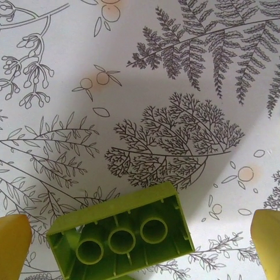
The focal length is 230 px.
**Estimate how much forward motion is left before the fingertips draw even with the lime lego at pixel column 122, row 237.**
0.012m.

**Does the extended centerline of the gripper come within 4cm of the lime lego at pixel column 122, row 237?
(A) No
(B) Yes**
B

